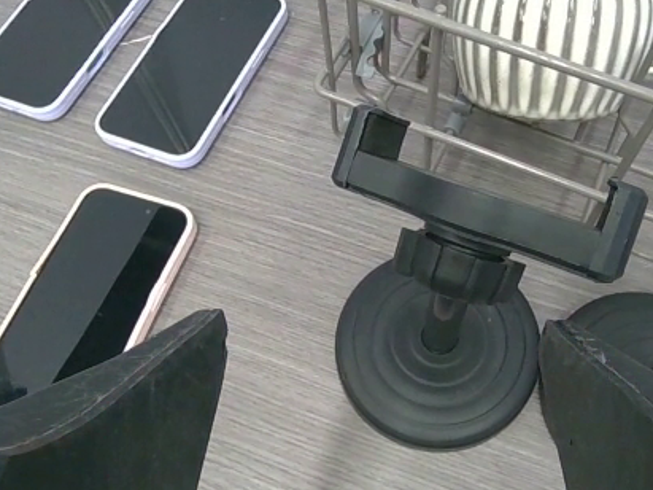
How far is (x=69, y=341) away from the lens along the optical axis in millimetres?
352

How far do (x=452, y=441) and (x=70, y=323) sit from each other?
21.6cm

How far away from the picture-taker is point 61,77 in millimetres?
434

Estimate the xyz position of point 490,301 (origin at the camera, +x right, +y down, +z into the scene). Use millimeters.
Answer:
(42, 14, 156)

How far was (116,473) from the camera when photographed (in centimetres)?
9.5

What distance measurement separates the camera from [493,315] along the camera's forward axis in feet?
1.08

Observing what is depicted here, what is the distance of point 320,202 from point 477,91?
0.398 feet

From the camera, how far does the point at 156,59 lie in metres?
0.43

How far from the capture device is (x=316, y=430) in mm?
327

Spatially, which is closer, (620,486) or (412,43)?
(620,486)

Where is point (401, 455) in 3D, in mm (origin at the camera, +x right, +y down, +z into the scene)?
(39, 109, 318)

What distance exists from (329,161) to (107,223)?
0.453ft

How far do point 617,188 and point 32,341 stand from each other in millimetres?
321

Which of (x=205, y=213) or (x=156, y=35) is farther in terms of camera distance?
(x=156, y=35)

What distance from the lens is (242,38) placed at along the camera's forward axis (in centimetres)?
43.4

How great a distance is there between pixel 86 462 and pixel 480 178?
333mm

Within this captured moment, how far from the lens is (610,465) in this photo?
0.10 metres

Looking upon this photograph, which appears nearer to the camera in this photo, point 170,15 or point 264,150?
point 264,150

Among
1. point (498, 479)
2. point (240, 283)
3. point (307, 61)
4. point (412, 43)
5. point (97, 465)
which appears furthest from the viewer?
point (307, 61)

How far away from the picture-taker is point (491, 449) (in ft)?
1.03

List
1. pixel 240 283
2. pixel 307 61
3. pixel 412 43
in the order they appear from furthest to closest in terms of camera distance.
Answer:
pixel 307 61
pixel 412 43
pixel 240 283

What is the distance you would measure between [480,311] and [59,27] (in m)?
0.35

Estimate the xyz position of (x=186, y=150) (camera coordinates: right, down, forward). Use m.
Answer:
(-0.086, -0.059, 0.398)
